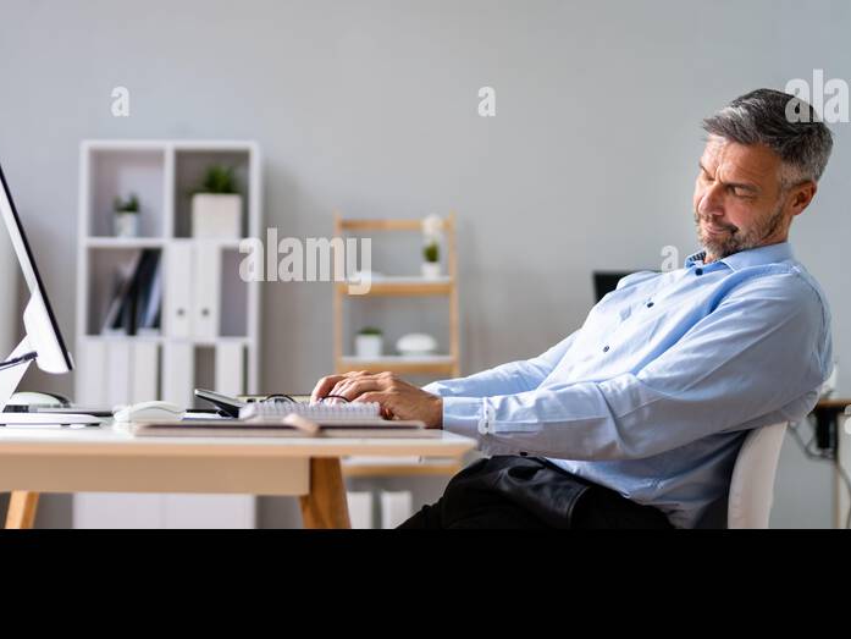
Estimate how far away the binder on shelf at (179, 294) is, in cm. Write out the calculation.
Edges: (178, 240), (177, 337)
Actual size: about 33.3 cm
Size in pixels = sqrt((178 - 177)^2 + (337 - 240)^2) = 97 px
Focal length: about 1120 px
Depth = focal length * actual size / size in pixels = 1120 * 33.3 / 97 = 384.5 cm
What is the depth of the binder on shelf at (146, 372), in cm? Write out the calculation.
Edges: (147, 341), (144, 401)
Actual size: about 20.3 cm
Size in pixels = sqrt((147 - 144)^2 + (401 - 341)^2) = 60 px
Depth = focal length * actual size / size in pixels = 1120 * 20.3 / 60 = 378.9 cm
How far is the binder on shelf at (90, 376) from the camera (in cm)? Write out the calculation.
Edges: (90, 337), (91, 406)
Actual size: about 23.6 cm
Size in pixels = sqrt((91 - 90)^2 + (406 - 337)^2) = 69 px
Depth = focal length * actual size / size in pixels = 1120 * 23.6 / 69 = 383.1 cm
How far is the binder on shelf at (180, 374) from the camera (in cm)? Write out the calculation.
Edges: (179, 341), (178, 405)
Actual size: about 21.4 cm
Size in pixels = sqrt((179 - 178)^2 + (405 - 341)^2) = 64 px
Depth = focal length * actual size / size in pixels = 1120 * 21.4 / 64 = 374.5 cm
